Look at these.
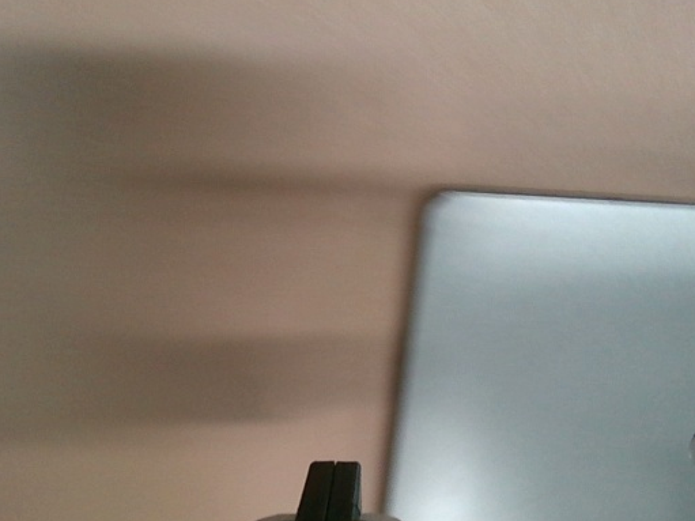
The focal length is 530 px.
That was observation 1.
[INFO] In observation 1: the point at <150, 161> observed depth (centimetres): 17.5
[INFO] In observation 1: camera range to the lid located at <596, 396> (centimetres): 22.6
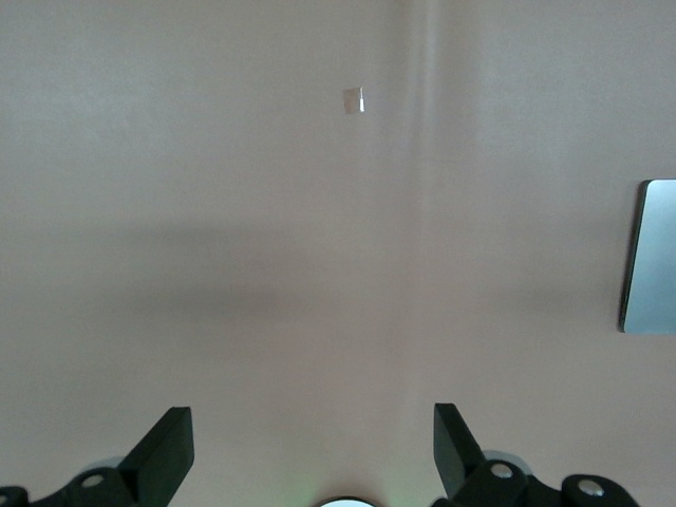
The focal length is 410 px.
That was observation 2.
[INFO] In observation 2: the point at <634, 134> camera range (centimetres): 50.5
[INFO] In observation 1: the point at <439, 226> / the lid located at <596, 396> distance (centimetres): 11.2
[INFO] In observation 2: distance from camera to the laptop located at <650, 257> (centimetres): 53.8
